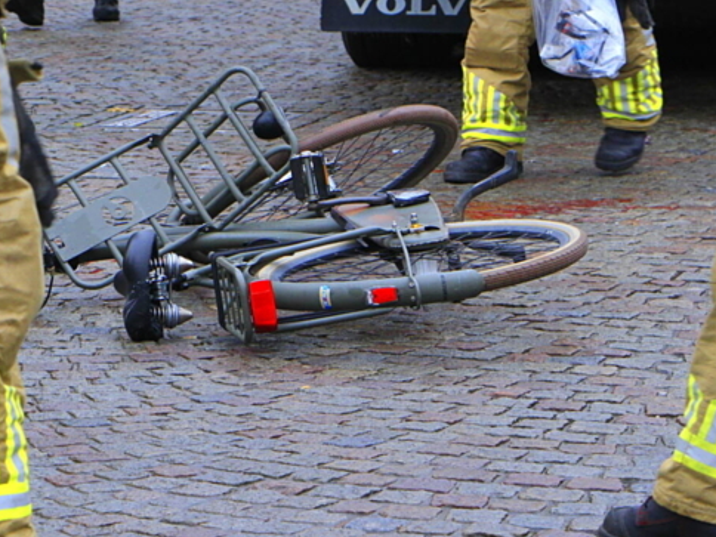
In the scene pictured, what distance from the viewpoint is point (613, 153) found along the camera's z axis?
42.9 feet

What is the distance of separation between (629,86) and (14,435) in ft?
23.8

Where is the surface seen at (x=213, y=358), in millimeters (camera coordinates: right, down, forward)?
(-351, 220, 9216)

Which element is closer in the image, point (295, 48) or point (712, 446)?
point (712, 446)

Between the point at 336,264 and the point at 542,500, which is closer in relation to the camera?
the point at 542,500

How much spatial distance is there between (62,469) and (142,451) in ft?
0.83

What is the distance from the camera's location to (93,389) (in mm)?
8715

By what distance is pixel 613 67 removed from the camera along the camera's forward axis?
492 inches

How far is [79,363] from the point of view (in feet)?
30.0

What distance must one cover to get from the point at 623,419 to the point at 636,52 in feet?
16.3

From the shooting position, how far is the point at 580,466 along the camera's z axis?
7.65 m

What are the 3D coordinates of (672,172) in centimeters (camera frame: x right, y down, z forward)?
(110, -34, 1320)

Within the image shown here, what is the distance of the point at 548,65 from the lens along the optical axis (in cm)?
1266

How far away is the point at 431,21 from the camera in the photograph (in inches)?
603

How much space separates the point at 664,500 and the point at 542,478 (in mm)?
997

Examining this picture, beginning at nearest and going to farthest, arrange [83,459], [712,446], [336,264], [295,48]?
[712,446]
[83,459]
[336,264]
[295,48]

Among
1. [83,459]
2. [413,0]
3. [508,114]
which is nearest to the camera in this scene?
[83,459]

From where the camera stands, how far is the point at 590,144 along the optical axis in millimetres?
14344

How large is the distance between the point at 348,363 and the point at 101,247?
1.21 metres

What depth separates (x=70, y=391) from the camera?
28.5ft

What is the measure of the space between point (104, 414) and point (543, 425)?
982mm

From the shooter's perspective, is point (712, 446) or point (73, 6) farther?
point (73, 6)

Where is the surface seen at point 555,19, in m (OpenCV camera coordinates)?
(0.66, -0.82, 12.55)
